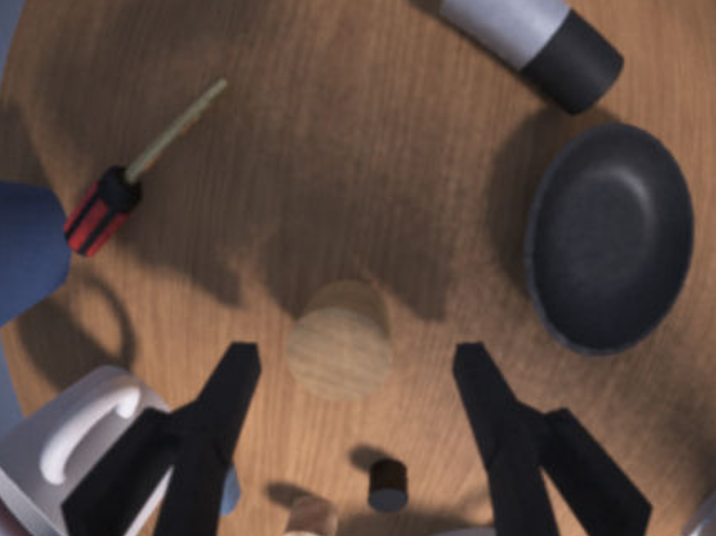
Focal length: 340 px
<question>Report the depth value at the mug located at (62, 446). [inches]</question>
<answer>Around 2.9 in.</answer>
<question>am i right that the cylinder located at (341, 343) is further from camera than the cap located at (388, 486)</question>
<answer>No</answer>
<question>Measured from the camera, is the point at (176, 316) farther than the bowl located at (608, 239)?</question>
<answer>Yes</answer>
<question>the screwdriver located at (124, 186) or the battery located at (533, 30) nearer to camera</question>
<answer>The battery is nearer.</answer>
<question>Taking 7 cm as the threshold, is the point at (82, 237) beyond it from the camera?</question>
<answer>Yes</answer>
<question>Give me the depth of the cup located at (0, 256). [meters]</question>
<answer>I'd say 0.086 m.</answer>
